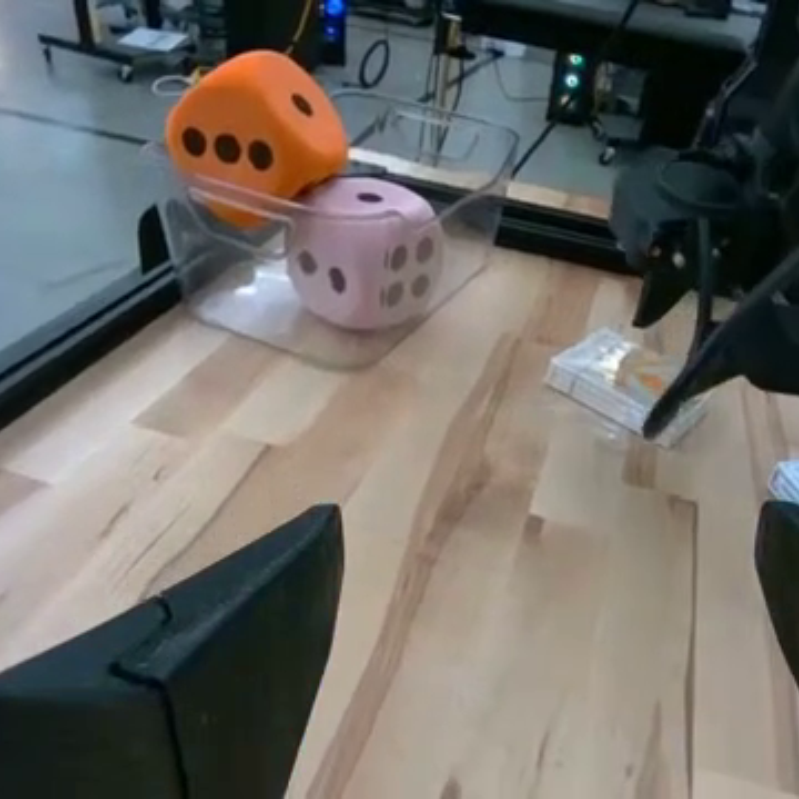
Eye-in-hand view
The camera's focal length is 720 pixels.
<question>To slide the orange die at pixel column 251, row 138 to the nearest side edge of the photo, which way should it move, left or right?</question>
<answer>Left</answer>
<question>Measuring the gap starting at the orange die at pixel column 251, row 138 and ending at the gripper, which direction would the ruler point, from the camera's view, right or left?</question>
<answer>Right</answer>
